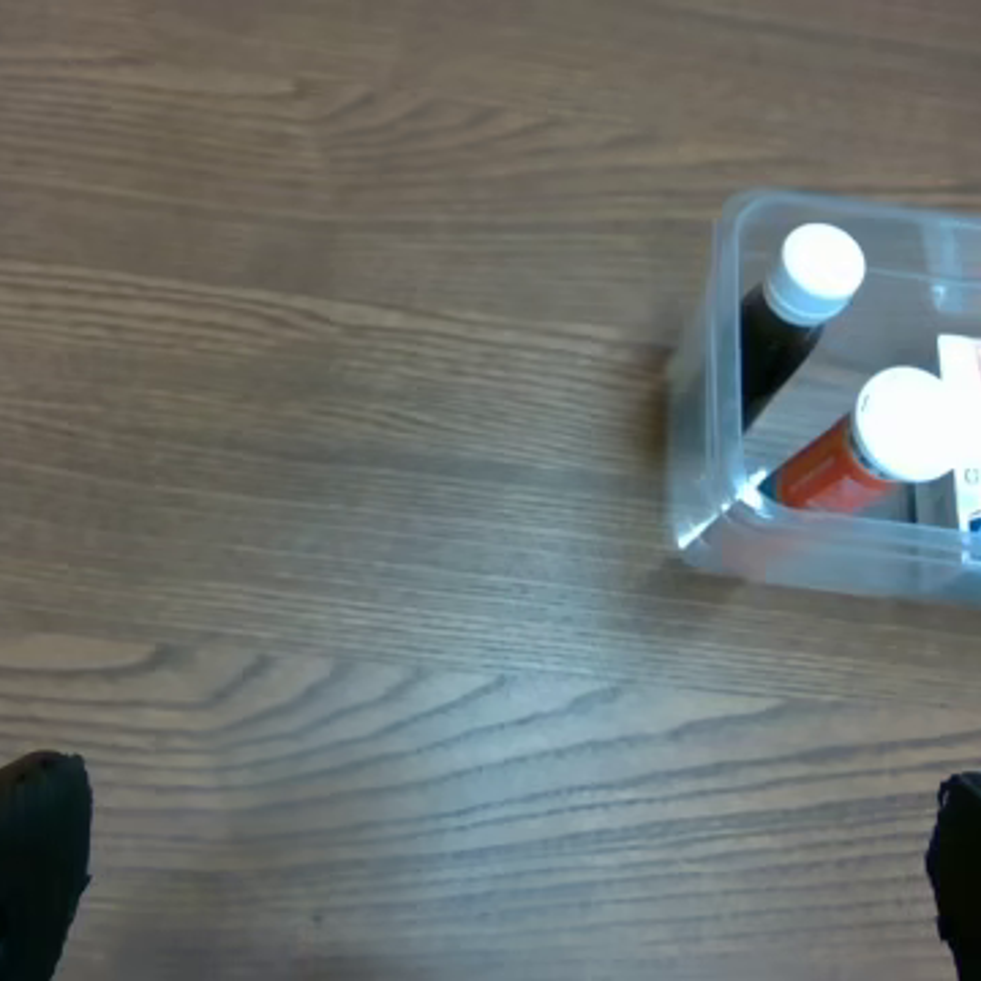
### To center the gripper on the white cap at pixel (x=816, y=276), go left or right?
Going by the photo, right.

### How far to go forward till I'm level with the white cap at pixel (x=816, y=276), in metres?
Estimated 0.228 metres.

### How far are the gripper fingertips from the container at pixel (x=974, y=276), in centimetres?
Distance is 34.7 centimetres.

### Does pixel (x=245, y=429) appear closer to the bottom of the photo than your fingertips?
No.

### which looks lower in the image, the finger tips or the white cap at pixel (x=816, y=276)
In the image, the finger tips appear lower than the white cap at pixel (x=816, y=276).

